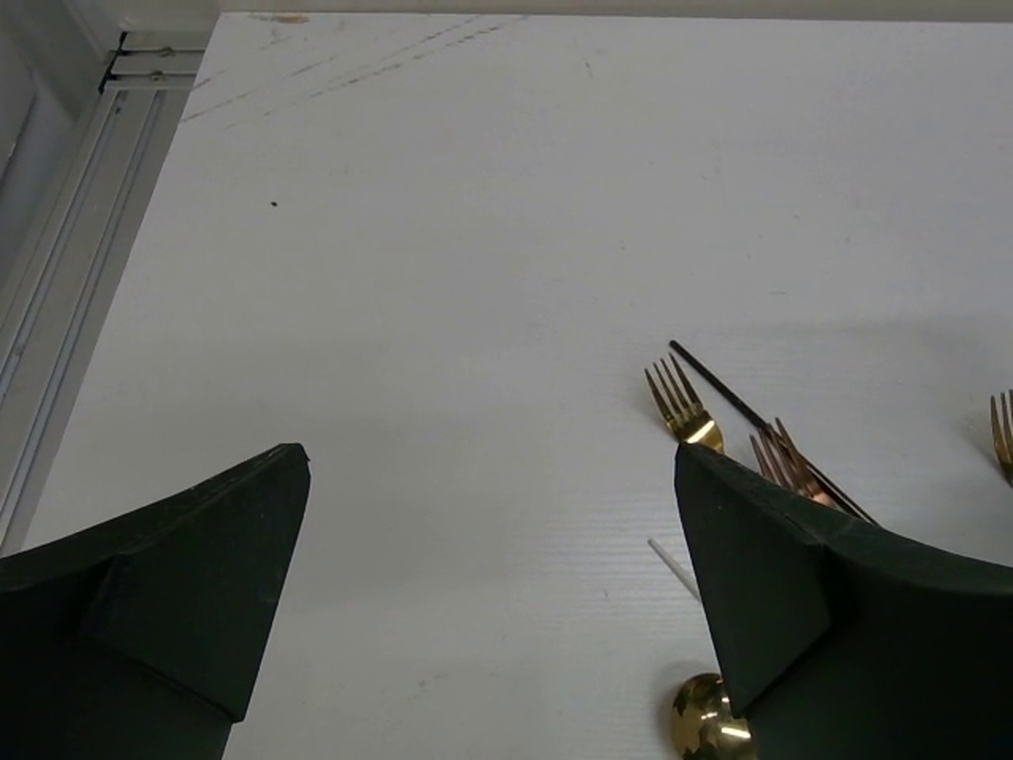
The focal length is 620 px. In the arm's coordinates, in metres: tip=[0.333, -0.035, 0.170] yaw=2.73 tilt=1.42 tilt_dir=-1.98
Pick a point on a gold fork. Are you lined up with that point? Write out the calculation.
Gold fork: pixel (690, 423)
Going straight down, the gripper lands at: (495, 598)
Error right in the picture ≈ 0.102 m
Error up in the picture ≈ 0.087 m
Picture right, in the arm's axes = (cos(yaw), sin(yaw)) = (cos(2.73), sin(2.73)) = (-0.916, 0.400)
Picture up, in the arm's axes = (-sin(yaw), cos(yaw)) = (-0.400, -0.916)
Move = error right × picture right + error up × picture up = 0.102 × (-0.916, 0.400) + 0.087 × (-0.400, -0.916) = (-0.128, -0.039) m
Goal = tip + move = (0.333, -0.035) + (-0.128, -0.039) = (0.205, -0.074) m
Distance to move = √((-0.128)² + (-0.039)²) = 0.134 m
Lined up (within 0.02 m)? 0.134 ≥ 0.02, so no
